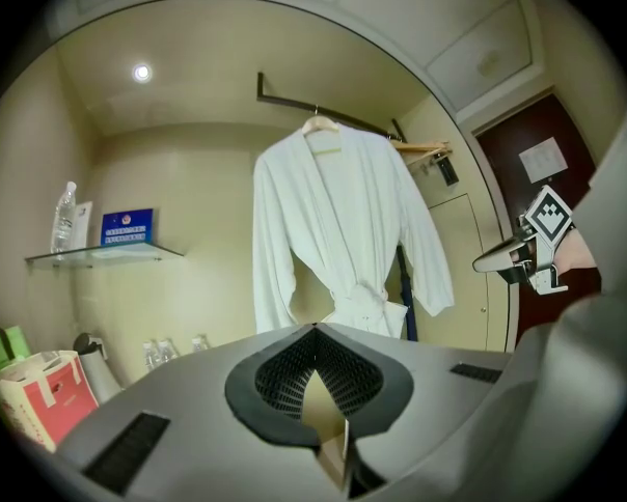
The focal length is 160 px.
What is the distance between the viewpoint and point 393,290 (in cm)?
82.3

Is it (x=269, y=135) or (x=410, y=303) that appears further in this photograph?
(x=410, y=303)

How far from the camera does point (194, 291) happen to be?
0.462 meters

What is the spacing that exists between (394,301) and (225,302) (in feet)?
2.749

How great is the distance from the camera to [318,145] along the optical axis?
422 millimetres

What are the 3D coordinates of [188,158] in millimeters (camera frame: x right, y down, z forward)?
(-533, -390, 501)

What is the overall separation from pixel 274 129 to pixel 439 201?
935mm

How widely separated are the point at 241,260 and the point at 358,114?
0.941 meters

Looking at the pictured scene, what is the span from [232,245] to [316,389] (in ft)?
2.311

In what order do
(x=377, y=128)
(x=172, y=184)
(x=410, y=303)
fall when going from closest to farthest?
(x=172, y=184) < (x=377, y=128) < (x=410, y=303)

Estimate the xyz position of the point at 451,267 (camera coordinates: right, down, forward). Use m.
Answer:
(0.680, 0.086, 0.630)

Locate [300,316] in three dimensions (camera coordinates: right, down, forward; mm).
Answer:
(-51, 262, 598)

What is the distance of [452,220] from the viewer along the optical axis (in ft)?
1.975

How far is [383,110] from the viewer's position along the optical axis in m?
0.636

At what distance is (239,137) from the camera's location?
605mm

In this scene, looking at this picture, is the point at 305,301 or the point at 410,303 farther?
the point at 410,303

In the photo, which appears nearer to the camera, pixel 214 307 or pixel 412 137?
pixel 214 307

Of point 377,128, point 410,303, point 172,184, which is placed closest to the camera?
point 172,184

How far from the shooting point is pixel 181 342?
1.337ft

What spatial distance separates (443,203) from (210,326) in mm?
1130

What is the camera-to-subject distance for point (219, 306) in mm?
490

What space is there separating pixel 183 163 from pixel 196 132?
0.191 meters

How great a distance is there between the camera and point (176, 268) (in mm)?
447
